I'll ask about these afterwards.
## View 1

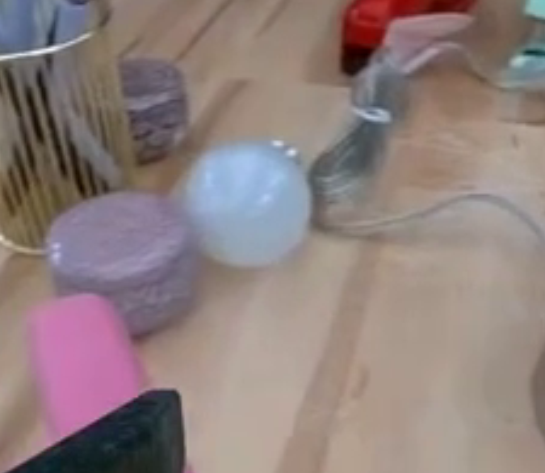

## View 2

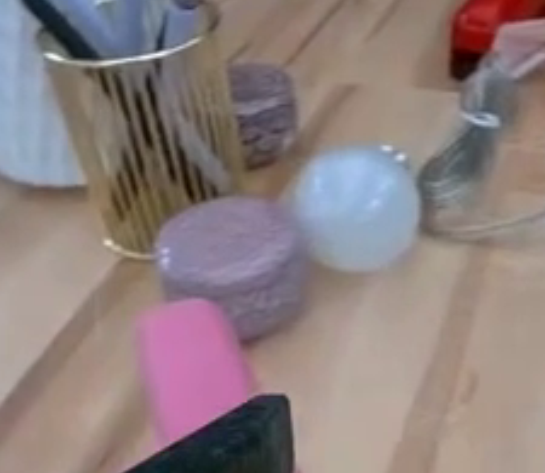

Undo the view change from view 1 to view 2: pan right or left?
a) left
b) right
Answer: b
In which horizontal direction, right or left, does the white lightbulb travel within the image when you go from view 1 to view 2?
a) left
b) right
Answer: b
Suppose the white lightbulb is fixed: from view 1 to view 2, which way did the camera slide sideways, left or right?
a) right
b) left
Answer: b
